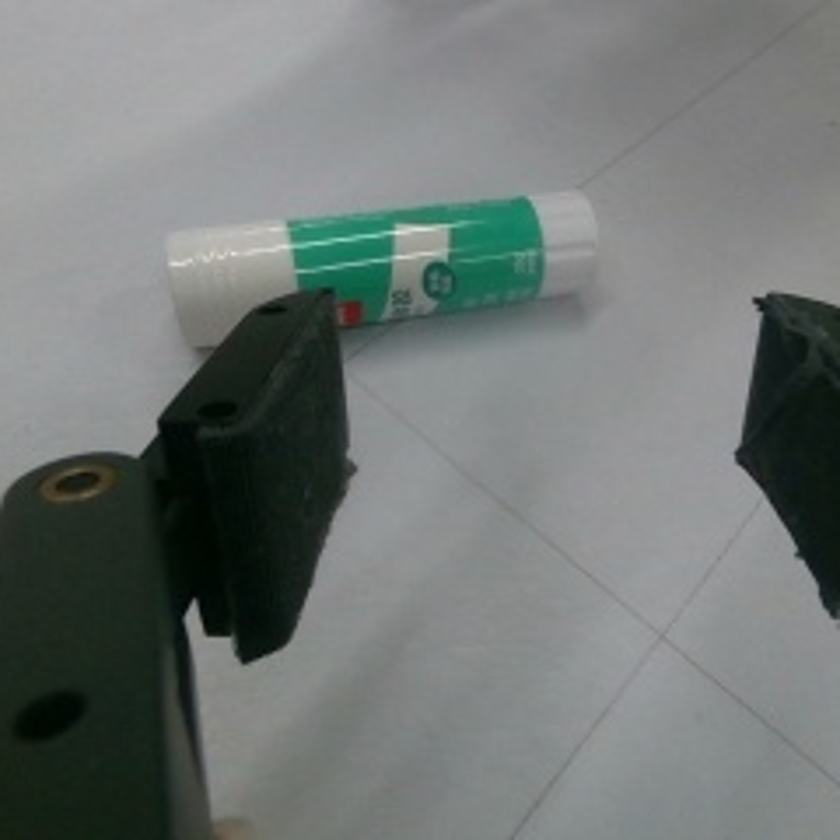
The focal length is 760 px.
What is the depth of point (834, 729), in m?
0.145
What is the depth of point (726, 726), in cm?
14.3
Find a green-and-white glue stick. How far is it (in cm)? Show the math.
Pixel: (449, 257)
Endpoints: (172, 291), (592, 238)
Size in the image = sqrt((592 - 172)^2 + (291 - 238)^2) = 423 px
True size ≈ 9.4 cm
Distance from the camera = focal length * true size / size in the image = 760 * 9.4 / 423 = 16.9 cm
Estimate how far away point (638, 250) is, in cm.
20.8
